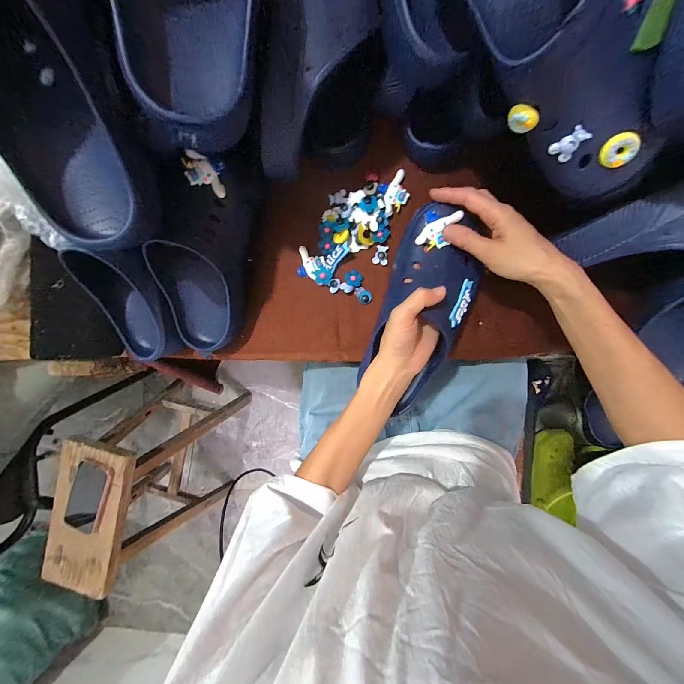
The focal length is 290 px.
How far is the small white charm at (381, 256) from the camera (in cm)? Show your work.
Opposite edges: (380, 244), (380, 265)
Physical size ≈ 2.9 cm
Size in pixels = 265 - 244 = 21 px
Depth = focal length * physical size / size in pixels = 290 * 2.9 / 21 = 40.0 cm
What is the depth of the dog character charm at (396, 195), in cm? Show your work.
Opposite edges: (404, 171), (385, 213)
Physical size ≈ 6.3 cm
Size in pixels = sqrt((404 - 385)^2 + (213 - 171)^2) = 46 px
Depth = focal length * physical size / size in pixels = 290 * 6.3 / 46 = 39.7 cm
